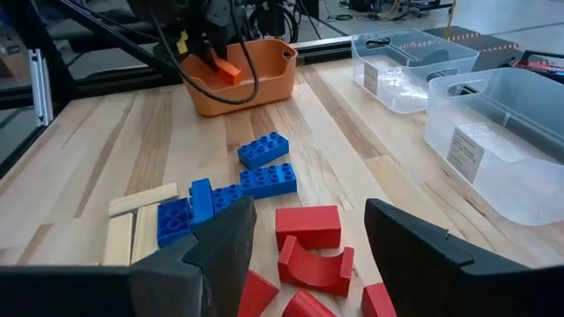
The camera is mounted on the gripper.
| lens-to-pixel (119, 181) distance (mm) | 383 |
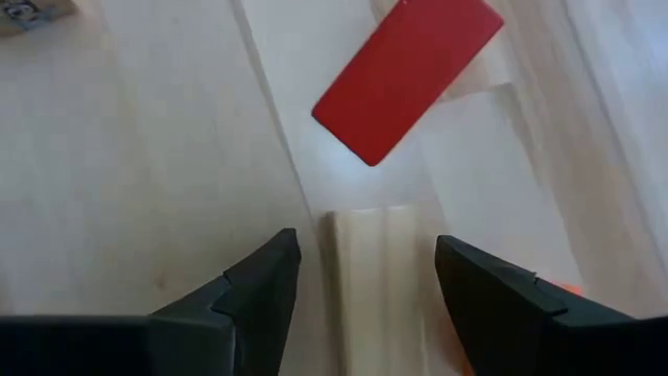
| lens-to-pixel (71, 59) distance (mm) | 99 |
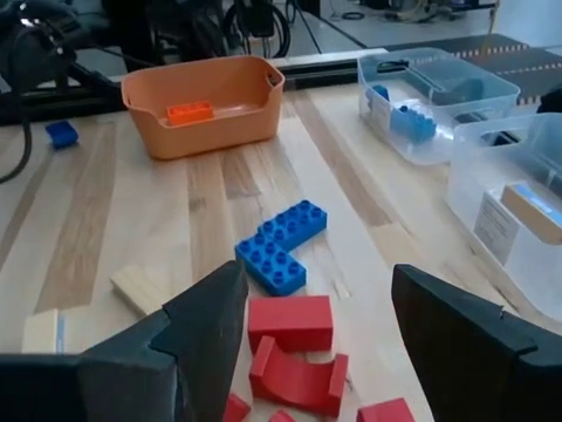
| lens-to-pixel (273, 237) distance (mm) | 357 |
